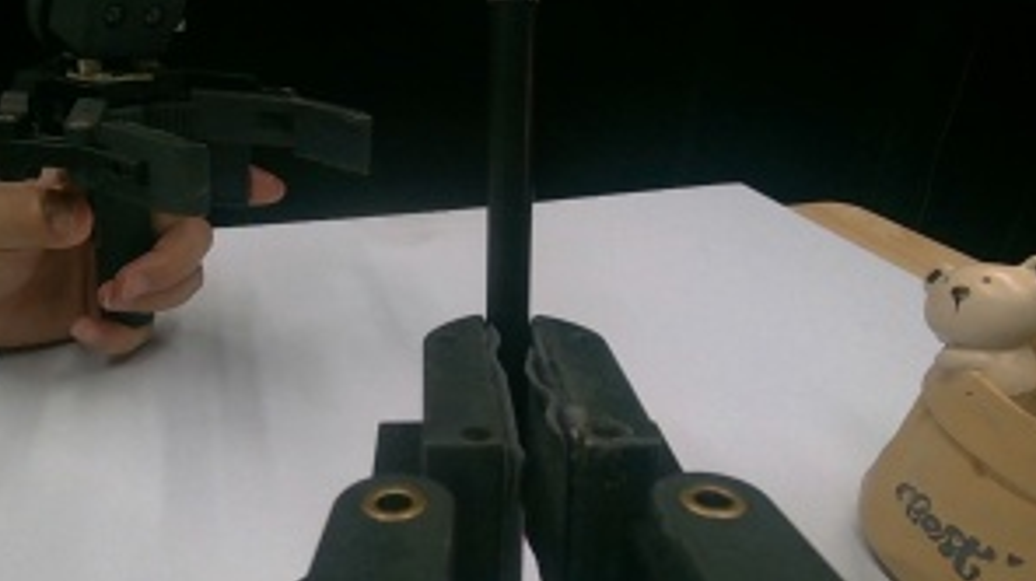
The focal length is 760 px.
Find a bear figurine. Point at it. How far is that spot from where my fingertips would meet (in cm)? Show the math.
Where the fingertips would meet: pixel (503, 376), depth ≈ 11.2 cm
Bear figurine: pixel (981, 295), depth ≈ 20.0 cm
Forward = object depth - fingertip depth = 20.0 - 11.2 = 8.8 cm
Right of the fingertips ≈ 13.3 cm
Down from the fingertips ≈ -1.6 cm
Straight-line distance = √(forward² + right² + down²) = √(8.8² + 13.3² + (-1.6)²) = 16.0 cm
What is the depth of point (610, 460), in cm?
6.8
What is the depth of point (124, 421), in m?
0.310
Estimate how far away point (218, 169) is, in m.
0.331
